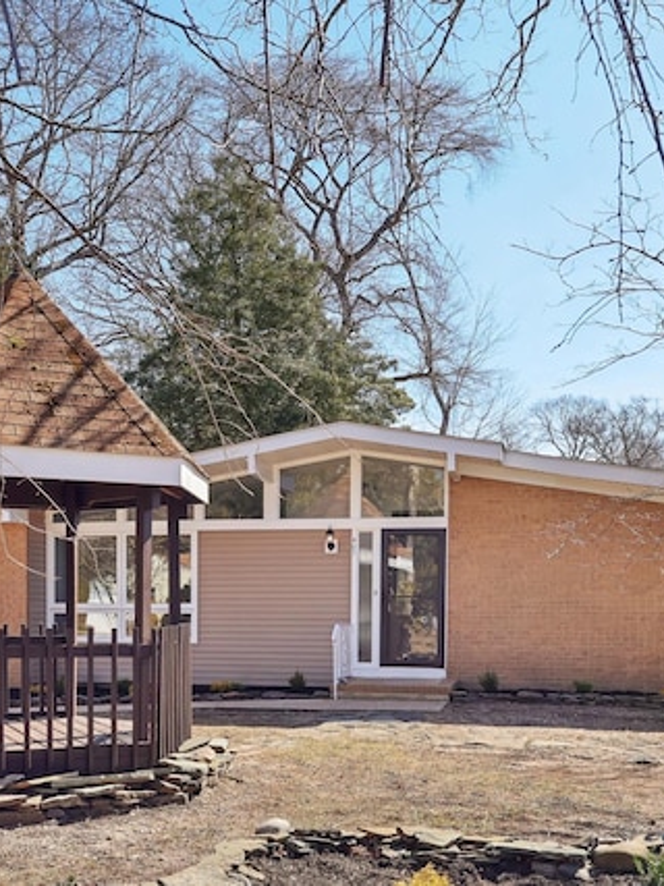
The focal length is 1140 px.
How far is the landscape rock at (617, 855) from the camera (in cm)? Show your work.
Edge pixels: (591, 861), (653, 853)
True span ≈ 31.4 cm
Span in the image = sqrt((653 - 591)^2 + (861 - 853)^2) = 63 px
Depth = focal length * true span / span in the image = 1140 * 31.4 / 63 = 568.2 cm
